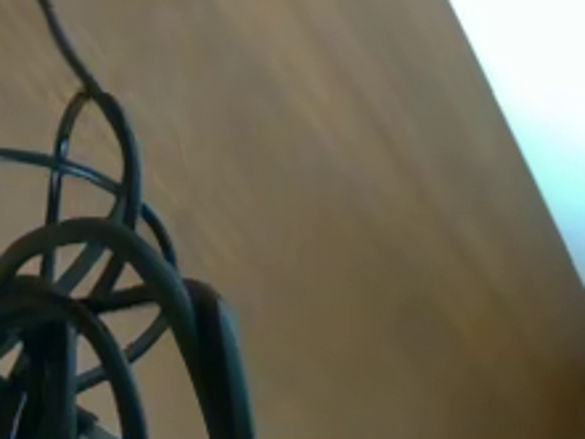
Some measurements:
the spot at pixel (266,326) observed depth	50cm
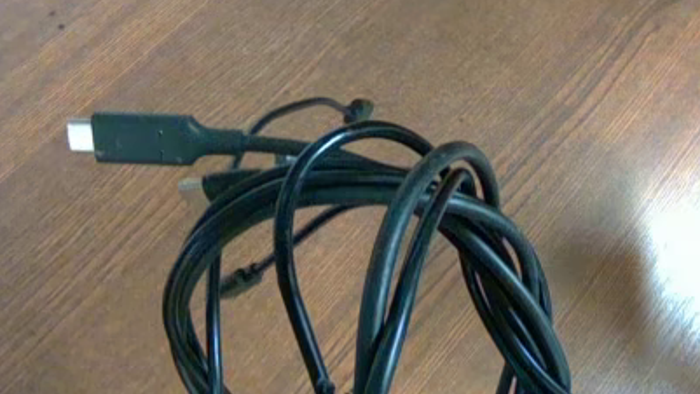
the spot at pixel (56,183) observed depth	38cm
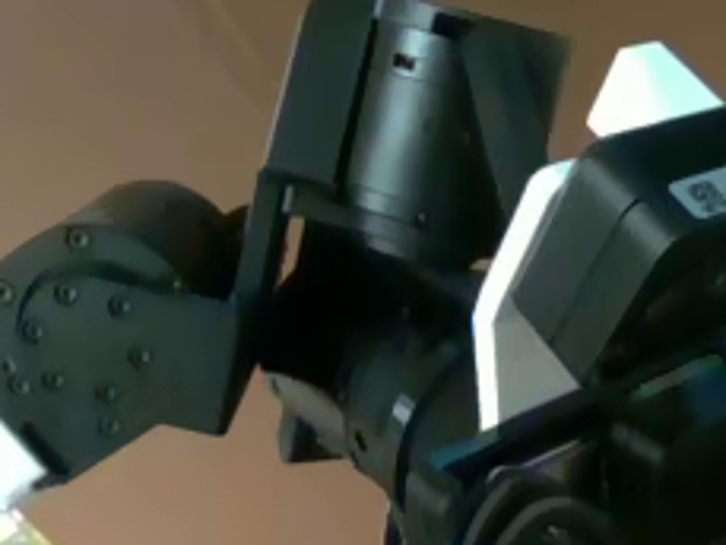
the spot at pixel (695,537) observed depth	23cm
